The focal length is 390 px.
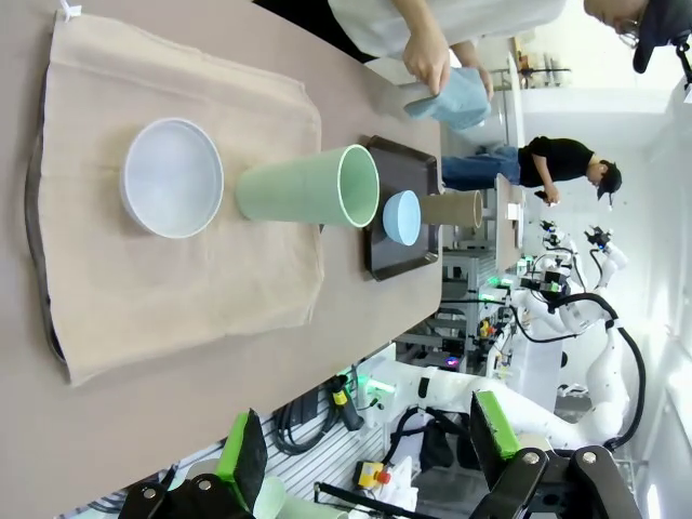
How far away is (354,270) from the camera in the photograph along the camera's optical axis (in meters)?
0.765

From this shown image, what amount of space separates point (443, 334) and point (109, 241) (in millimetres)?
2369

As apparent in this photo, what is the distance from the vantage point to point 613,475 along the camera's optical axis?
0.243 ft

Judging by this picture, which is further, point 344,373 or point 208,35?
point 344,373

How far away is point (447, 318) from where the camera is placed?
8.153 feet

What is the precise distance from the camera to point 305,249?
1.979 ft

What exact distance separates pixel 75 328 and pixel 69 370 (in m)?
0.040

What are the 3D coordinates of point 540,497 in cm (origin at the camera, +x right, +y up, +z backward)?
(5.2, -6.0, -8.0)

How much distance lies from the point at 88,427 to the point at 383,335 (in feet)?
2.206

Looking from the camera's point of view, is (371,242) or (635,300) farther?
(635,300)

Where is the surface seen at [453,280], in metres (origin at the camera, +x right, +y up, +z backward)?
(0.761, -0.084, -2.542)

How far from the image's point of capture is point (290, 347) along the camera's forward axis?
24.93 inches

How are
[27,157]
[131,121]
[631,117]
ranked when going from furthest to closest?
[631,117], [131,121], [27,157]

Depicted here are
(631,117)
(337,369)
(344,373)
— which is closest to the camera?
(337,369)

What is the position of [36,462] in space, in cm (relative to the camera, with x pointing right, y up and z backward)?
(-29.1, -18.6, -26.1)

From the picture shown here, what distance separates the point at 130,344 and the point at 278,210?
22.1 centimetres

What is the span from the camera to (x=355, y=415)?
0.981 metres

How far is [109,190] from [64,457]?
0.901ft

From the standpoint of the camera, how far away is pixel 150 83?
36.0 centimetres

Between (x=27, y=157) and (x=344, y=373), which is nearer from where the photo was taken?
(x=27, y=157)

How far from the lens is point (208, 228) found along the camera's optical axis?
17.95 inches

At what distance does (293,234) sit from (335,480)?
2.618 feet

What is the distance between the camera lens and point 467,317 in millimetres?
2350
